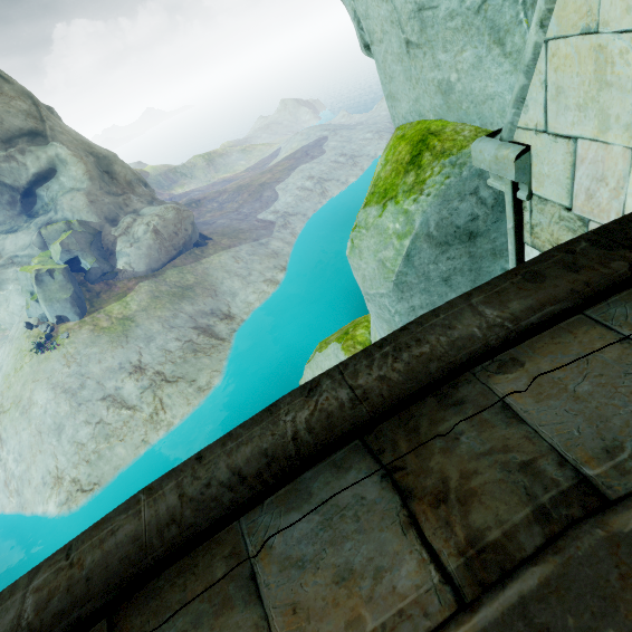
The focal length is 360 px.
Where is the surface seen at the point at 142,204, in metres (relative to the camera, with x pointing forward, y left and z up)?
(33.79, 16.47, 10.63)

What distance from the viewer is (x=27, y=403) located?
24.5 metres

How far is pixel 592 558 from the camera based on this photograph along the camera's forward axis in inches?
31.2

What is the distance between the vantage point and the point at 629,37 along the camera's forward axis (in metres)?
1.29

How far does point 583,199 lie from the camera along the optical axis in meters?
1.83

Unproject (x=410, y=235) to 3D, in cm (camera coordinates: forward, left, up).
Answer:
(321, -86, 74)

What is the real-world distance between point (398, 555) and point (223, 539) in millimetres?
541

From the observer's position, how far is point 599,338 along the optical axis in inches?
45.3

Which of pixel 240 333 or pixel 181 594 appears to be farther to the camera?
pixel 240 333

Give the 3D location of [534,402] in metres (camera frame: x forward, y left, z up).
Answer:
(1.08, -0.66, -0.26)

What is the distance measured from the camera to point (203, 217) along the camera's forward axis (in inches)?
1772

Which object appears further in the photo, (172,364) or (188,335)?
(188,335)

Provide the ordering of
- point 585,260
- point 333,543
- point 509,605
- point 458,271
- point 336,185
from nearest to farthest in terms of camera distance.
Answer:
point 509,605, point 333,543, point 585,260, point 458,271, point 336,185

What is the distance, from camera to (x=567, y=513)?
864 millimetres

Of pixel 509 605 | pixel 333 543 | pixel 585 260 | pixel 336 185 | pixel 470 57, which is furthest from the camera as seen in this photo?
pixel 336 185

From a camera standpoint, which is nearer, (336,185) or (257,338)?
(257,338)

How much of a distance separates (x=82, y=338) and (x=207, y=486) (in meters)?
29.8

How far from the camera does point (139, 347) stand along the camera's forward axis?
26.3 meters

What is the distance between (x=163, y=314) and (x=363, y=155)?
35686 millimetres

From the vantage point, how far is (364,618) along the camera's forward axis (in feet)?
2.85

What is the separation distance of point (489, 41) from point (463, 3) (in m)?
0.32

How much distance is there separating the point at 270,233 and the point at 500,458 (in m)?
39.0

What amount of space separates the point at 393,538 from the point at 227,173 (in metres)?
69.4
